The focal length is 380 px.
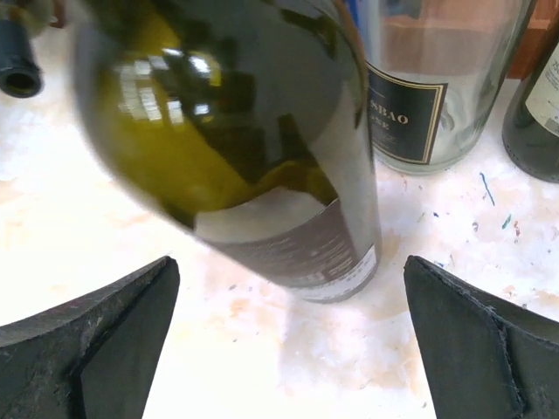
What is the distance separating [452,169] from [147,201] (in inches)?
9.03

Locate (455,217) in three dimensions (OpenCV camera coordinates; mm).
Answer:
(118, 6, 246)

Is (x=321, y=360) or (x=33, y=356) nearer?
(x=33, y=356)

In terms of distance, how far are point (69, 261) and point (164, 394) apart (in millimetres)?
139

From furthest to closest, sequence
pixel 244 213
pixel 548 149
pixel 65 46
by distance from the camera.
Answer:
pixel 65 46 > pixel 548 149 > pixel 244 213

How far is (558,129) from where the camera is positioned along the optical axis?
191mm

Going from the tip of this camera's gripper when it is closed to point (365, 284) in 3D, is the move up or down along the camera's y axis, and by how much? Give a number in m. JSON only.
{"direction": "down", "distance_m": 0.024}

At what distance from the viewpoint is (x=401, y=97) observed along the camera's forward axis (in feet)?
0.602

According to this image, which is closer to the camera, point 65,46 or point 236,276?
point 236,276

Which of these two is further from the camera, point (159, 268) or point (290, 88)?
point (159, 268)

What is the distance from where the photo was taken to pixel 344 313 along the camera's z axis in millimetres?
245

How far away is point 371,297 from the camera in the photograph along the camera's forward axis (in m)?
0.244

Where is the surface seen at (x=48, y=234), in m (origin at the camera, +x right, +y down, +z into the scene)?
(-0.198, 0.021, 0.334)

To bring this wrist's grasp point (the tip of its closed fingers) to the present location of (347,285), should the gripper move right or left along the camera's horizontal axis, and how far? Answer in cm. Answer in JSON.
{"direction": "right", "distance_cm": 3.0}

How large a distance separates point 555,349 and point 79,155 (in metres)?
0.381

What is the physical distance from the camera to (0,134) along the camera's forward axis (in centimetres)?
39.5

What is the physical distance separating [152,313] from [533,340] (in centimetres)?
10.5

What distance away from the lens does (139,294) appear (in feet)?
0.370

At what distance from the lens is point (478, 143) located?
26.0cm

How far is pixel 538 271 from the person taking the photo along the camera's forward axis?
22.2 cm

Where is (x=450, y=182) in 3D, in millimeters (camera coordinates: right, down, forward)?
(119, -19, 256)

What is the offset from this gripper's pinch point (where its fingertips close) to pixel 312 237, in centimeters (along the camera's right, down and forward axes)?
(0.5, -1.3, -3.5)

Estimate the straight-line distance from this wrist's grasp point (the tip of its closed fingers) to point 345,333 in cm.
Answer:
11.5

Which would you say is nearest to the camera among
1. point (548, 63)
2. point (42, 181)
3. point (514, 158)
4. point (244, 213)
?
point (244, 213)

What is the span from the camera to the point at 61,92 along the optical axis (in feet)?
1.290

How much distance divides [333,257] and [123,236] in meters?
0.226

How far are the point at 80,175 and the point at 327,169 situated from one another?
1.048ft
